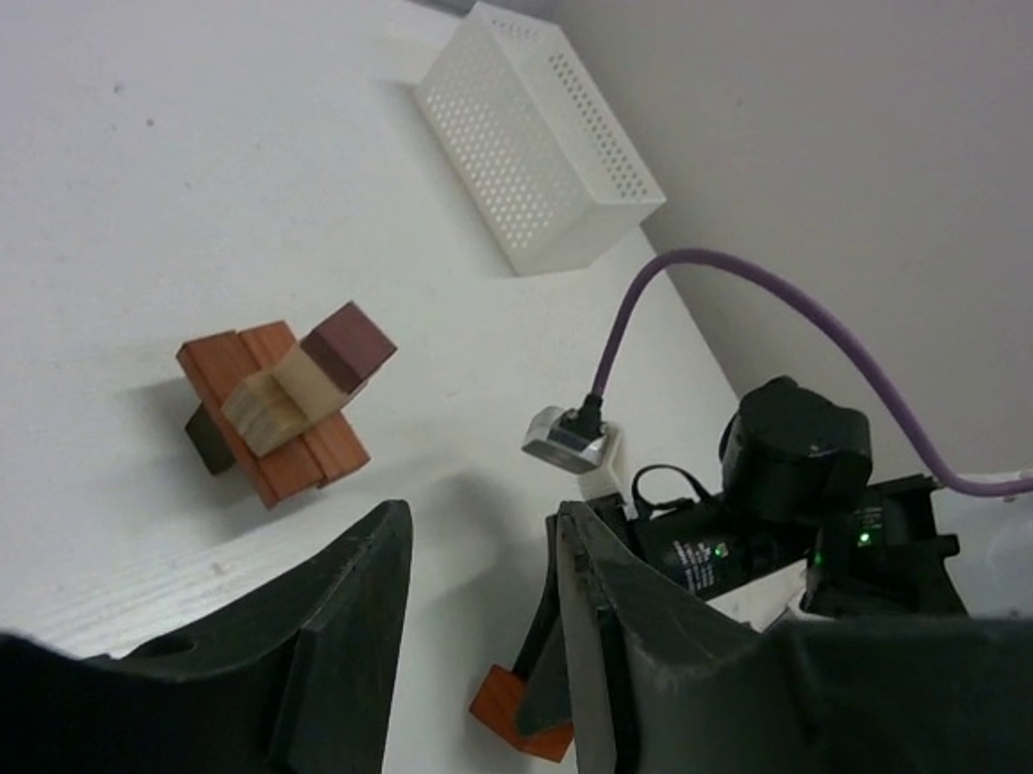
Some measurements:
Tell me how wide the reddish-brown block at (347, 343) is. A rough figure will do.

3 cm

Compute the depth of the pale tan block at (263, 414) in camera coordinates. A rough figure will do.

30 cm

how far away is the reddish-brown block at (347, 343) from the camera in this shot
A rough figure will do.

29 cm

